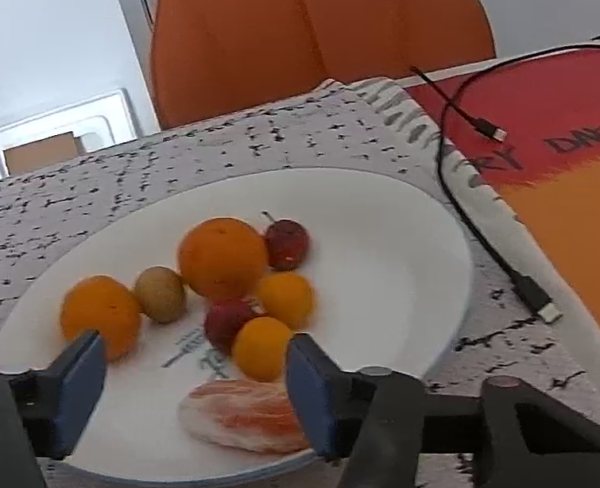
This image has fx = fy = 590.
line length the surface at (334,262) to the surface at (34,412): 20.8 cm
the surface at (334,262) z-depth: 28.5 cm
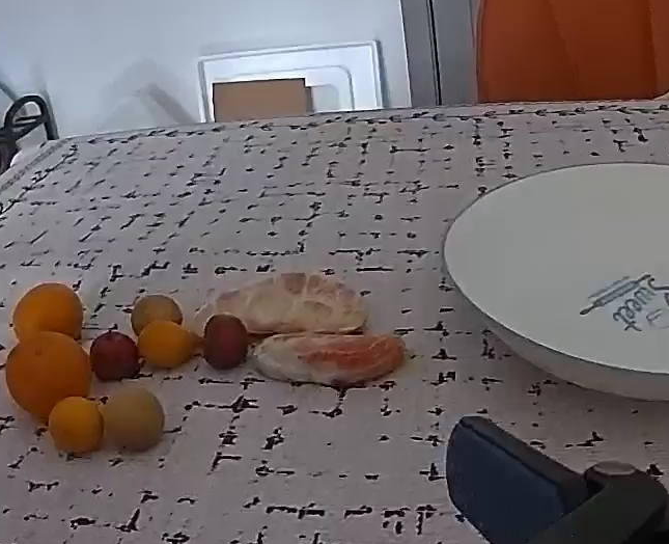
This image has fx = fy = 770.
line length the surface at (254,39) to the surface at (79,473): 172.5 cm
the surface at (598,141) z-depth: 56.3 cm
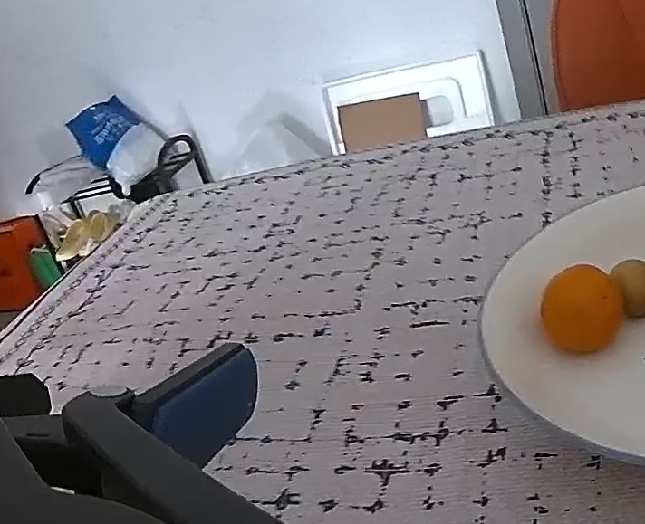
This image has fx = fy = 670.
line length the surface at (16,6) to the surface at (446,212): 215.8 cm
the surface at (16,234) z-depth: 236.2 cm
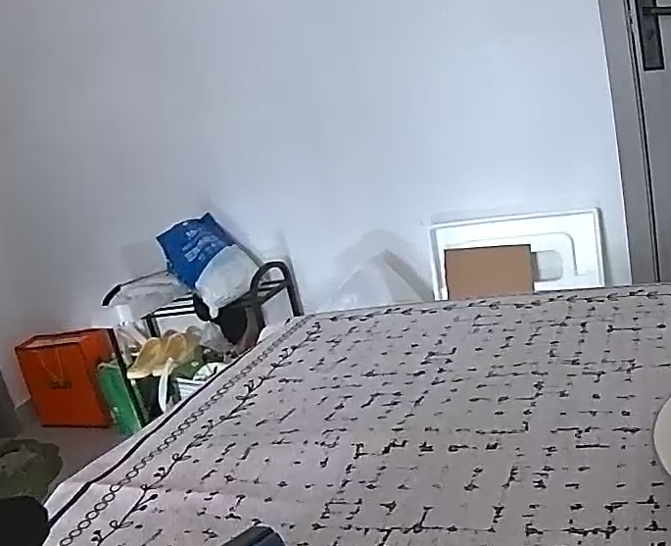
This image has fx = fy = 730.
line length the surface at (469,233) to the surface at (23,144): 170.3 cm
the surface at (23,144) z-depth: 255.4 cm
